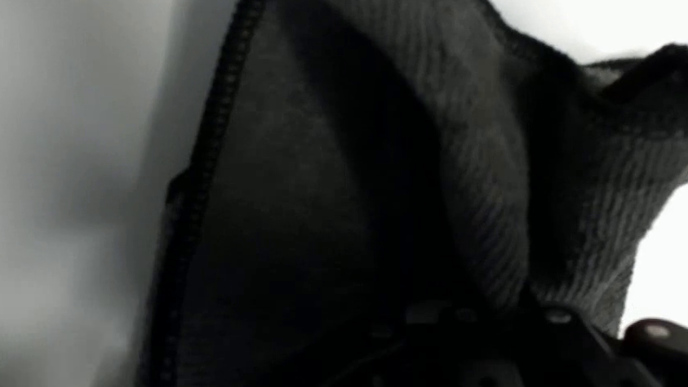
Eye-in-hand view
* **the point at (574, 201) range from camera:** 126 mm
* **the point at (398, 69)/the point at (11, 228) closer to camera:** The point at (398, 69)
* **lens-to-point at (32, 211) distance:** 147 mm
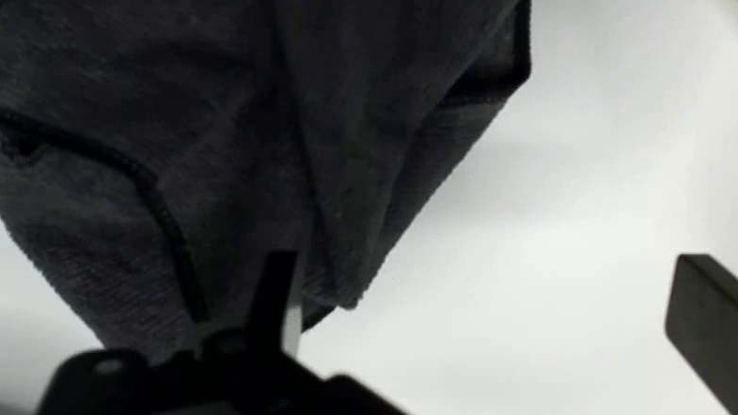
* **the point at (682, 238) range from camera:** 274 mm
* **lens-to-point at (502, 270) distance:** 269 mm
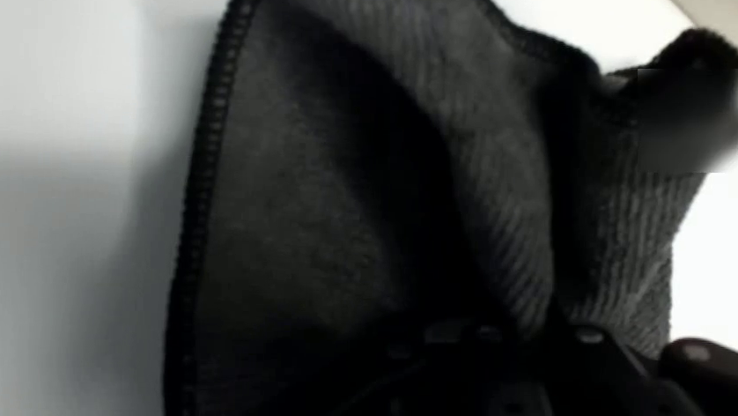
* **the point at (682, 245) range from camera:** 202 mm
* **lens-to-point at (113, 185) distance:** 152 mm
